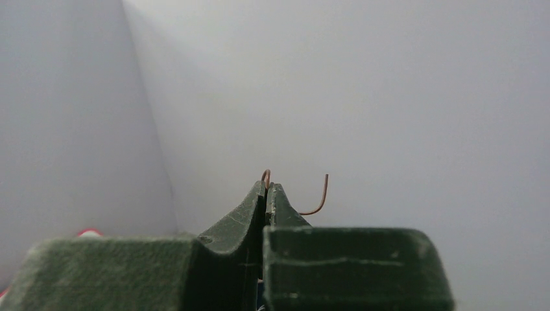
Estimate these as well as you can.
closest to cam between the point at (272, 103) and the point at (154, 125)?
The point at (272, 103)
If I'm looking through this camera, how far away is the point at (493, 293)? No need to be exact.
Approximately 683 mm
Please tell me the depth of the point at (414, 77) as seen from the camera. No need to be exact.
Approximately 595 mm
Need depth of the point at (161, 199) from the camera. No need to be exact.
Approximately 1083 mm
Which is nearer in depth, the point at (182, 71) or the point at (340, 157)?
The point at (340, 157)
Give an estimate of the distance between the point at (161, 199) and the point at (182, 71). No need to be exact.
Approximately 506 mm
